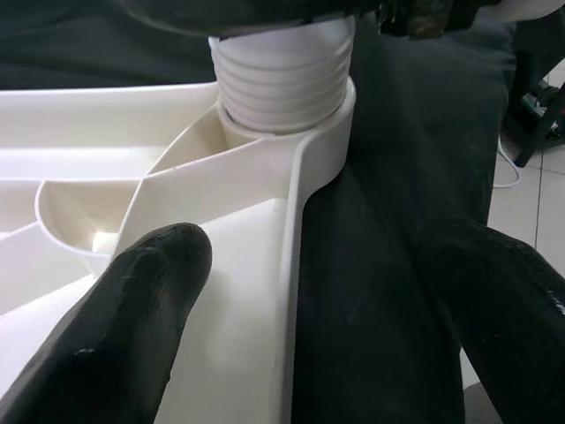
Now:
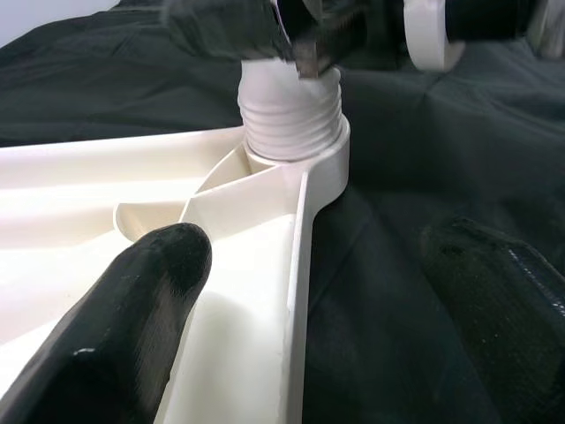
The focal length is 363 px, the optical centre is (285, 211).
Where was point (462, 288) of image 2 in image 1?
on the gripper
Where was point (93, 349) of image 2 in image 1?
on the gripper
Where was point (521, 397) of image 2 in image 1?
on the gripper
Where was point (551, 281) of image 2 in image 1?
on the gripper
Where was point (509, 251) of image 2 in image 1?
on the gripper
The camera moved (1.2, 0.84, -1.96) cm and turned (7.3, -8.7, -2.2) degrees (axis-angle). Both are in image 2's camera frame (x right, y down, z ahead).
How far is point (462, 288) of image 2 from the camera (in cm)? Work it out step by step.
Same point in image 1: it moves with the camera, so can't triangulate
Depth ≈ 7.9 cm
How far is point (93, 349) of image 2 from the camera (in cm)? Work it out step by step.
Same point in image 1: it moves with the camera, so can't triangulate
Depth ≈ 5.5 cm
